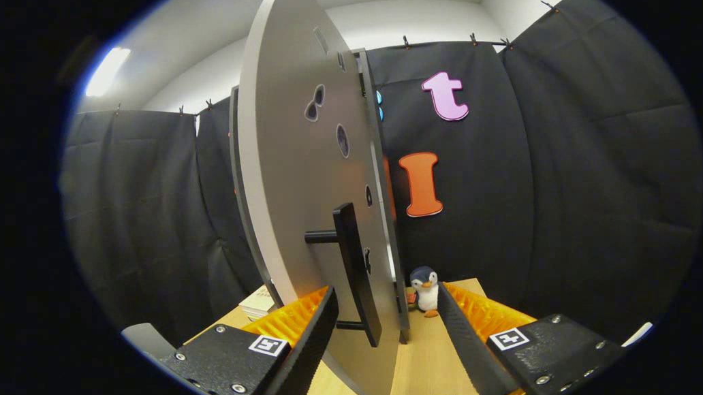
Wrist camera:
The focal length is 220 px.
Tell me how far into the scene the toy penguin at column 424, row 289 sits, measured from the camera.
1) 119.9 centimetres
2) 65.2 centimetres
3) 220.6 centimetres
2) 65.2 centimetres
Can you tell if point column 407, row 362 is more than 32 centimetres away from the camera?
1) No
2) Yes
2) Yes
dist point column 434, row 177 to the toy penguin at column 424, row 289?
1) 22.7 centimetres
2) 49.8 centimetres
2) 49.8 centimetres
From the camera's point of view, is point column 434, row 177 or point column 270, row 284 farther away?
1) point column 270, row 284
2) point column 434, row 177
2) point column 434, row 177
Depth-wise, point column 392, row 97 or point column 233, row 172: which comes first?
1) point column 233, row 172
2) point column 392, row 97
1) point column 233, row 172
how far away is point column 537, row 222 from the camera in this shot
1) 72.7 centimetres
2) 37.1 centimetres
1) 72.7 centimetres
